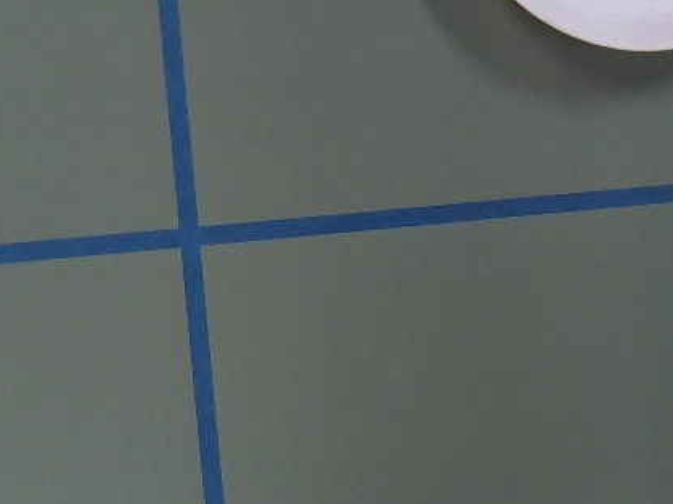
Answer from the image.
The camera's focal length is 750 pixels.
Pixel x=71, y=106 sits 393 mm from the camera.
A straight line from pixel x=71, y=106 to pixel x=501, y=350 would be 263 mm long.
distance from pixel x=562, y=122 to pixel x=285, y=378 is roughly 206 mm
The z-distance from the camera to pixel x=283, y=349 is 399 mm.
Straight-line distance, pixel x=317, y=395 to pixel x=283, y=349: 31 mm.
